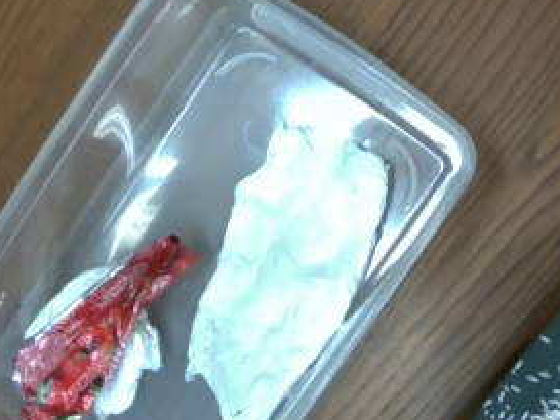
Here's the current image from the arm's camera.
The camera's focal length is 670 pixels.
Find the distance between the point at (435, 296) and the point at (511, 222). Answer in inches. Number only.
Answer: 2.4
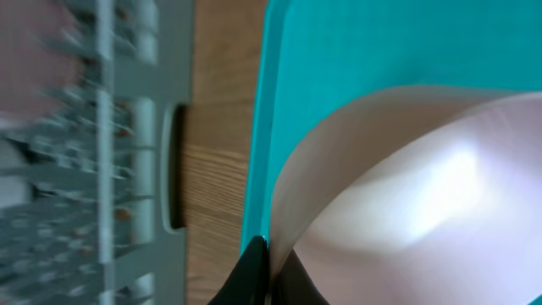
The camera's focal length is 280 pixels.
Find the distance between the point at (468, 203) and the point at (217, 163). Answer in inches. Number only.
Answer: 9.7
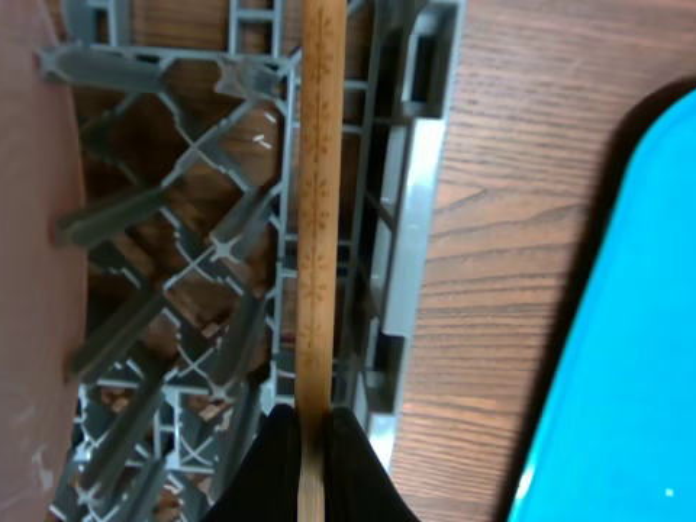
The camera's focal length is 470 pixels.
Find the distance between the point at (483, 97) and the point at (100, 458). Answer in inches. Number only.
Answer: 9.5
